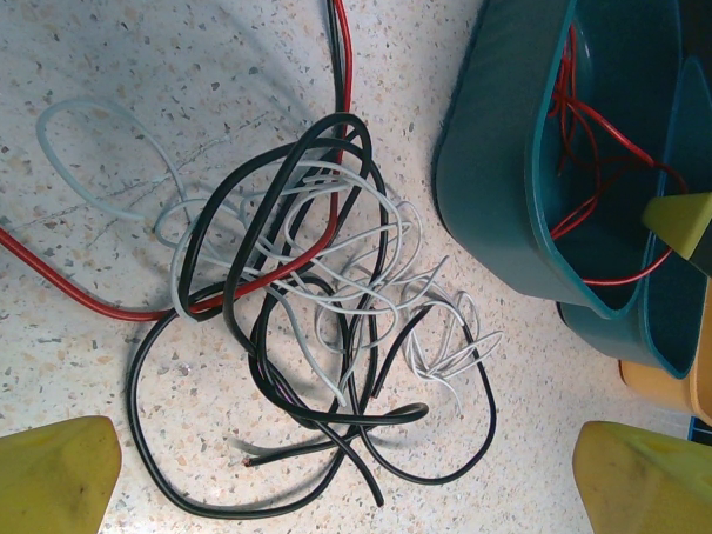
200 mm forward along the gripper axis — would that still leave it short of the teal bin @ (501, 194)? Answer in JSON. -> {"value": false}
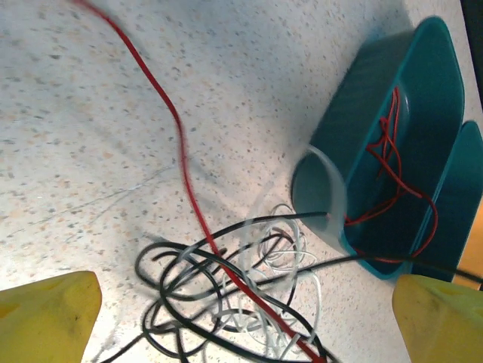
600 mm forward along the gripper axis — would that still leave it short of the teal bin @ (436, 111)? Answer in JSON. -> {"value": false}
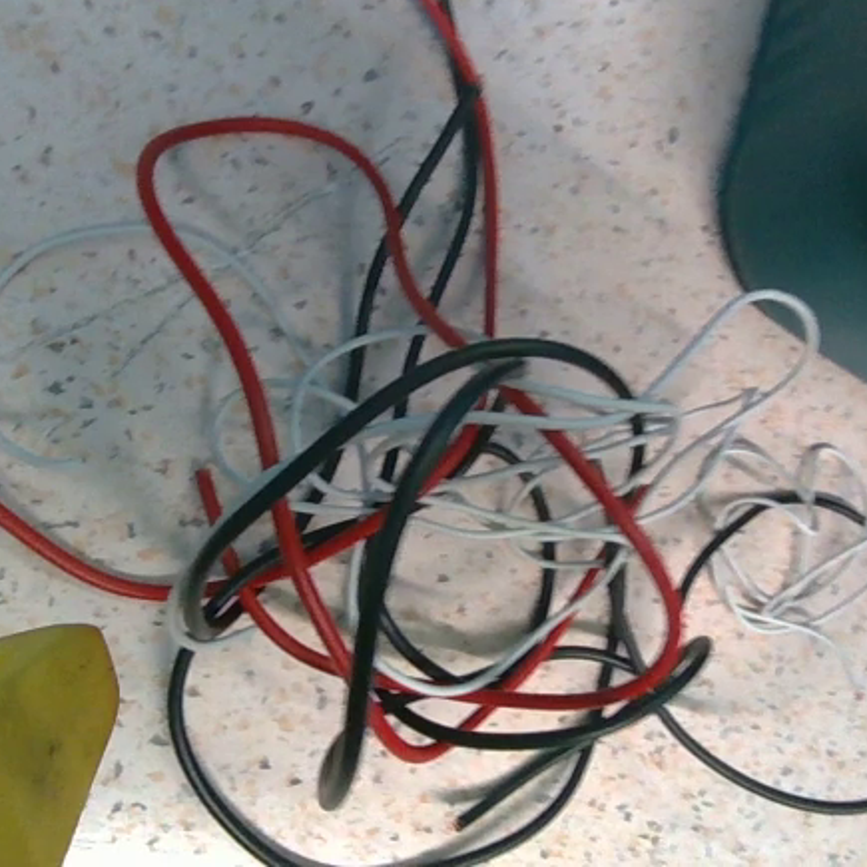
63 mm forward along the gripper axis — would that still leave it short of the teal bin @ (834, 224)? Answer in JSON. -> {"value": true}
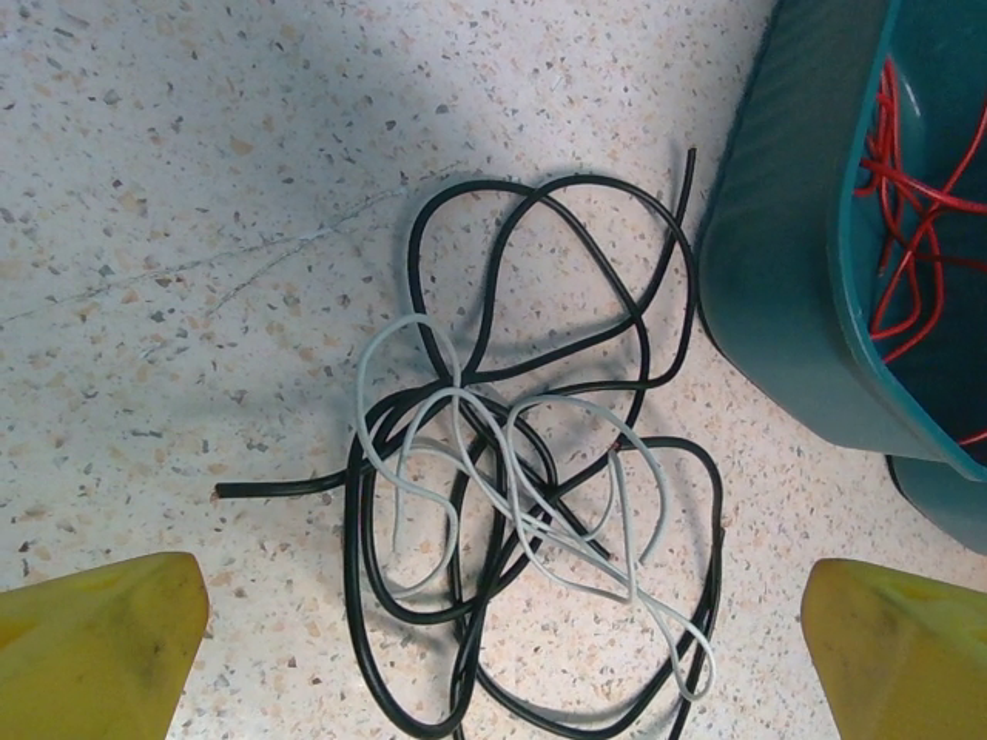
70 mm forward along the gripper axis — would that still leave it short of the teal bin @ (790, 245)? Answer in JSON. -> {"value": true}
